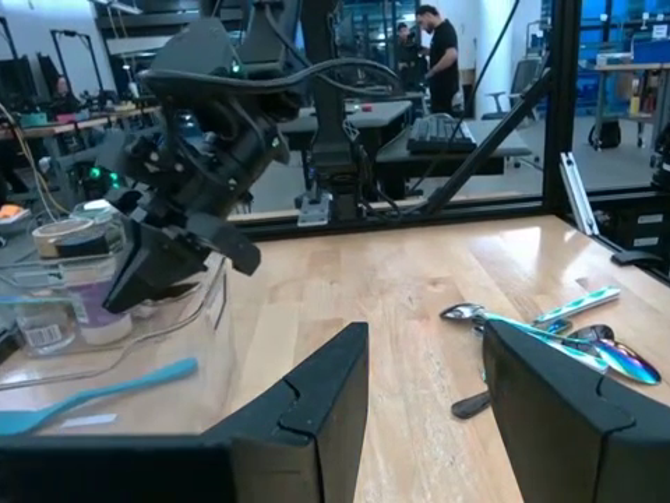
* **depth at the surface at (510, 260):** 59.2 cm
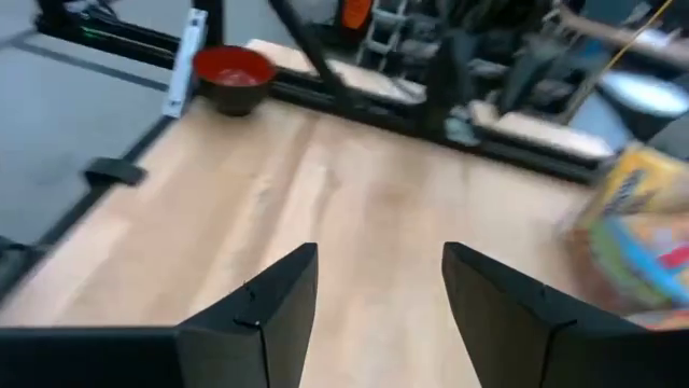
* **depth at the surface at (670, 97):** 174.4 cm
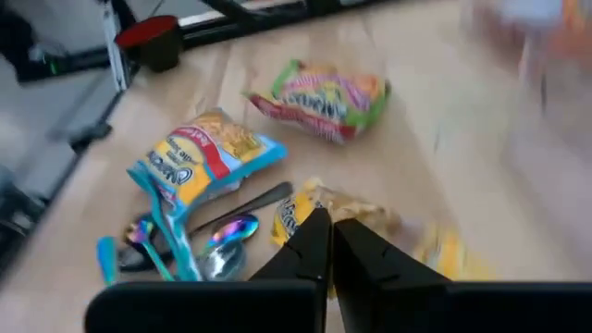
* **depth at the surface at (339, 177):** 29.2 cm
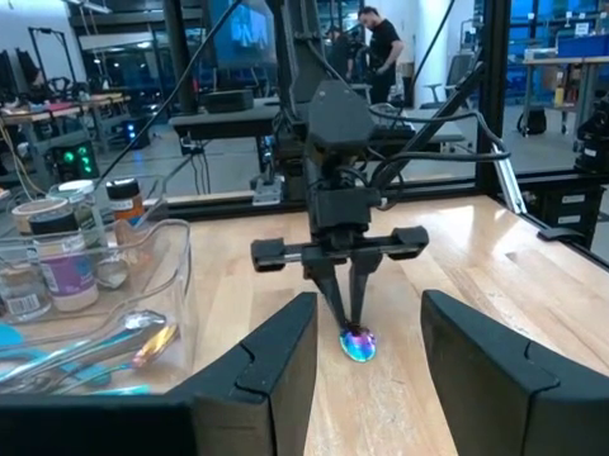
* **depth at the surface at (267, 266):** 43.8 cm
